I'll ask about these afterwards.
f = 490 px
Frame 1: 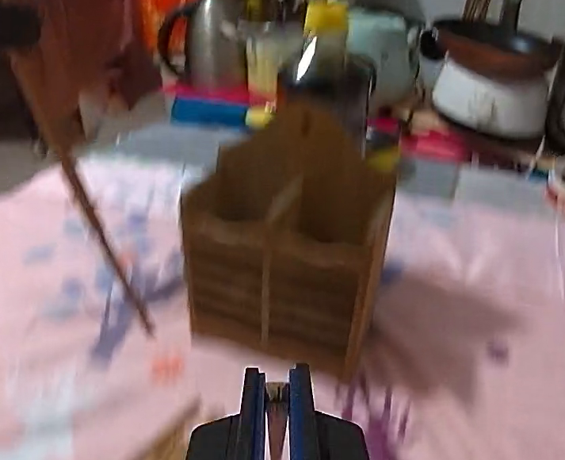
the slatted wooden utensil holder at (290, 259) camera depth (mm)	338
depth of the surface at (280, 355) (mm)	381
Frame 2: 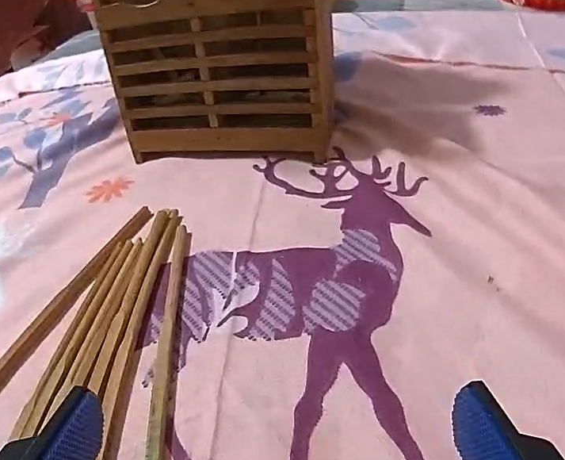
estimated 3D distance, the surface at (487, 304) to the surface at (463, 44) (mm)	350
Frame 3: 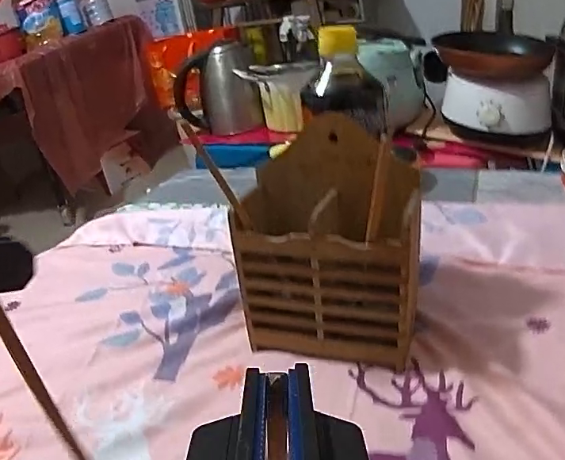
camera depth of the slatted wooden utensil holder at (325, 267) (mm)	375
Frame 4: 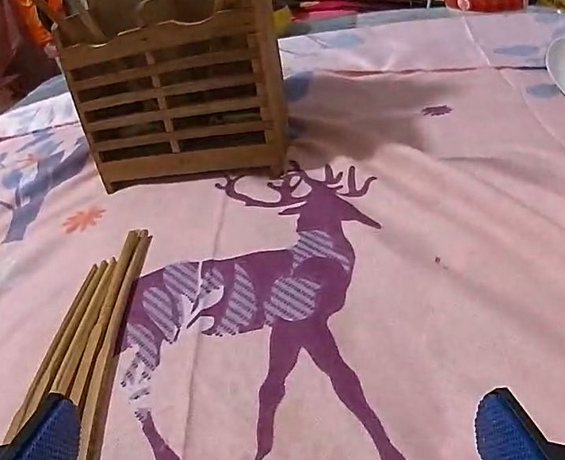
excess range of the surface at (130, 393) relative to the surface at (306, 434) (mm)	30
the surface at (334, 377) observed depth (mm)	188
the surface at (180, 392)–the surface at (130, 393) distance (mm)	24
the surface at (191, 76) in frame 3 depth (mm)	1159
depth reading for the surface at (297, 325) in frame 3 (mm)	405
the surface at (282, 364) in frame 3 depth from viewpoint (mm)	410
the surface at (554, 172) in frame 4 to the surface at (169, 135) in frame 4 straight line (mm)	259
